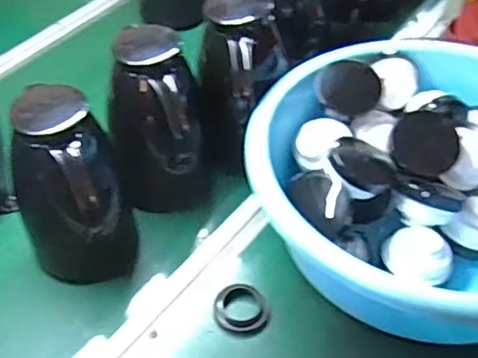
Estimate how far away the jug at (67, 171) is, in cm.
62.4
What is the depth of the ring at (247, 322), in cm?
62.4
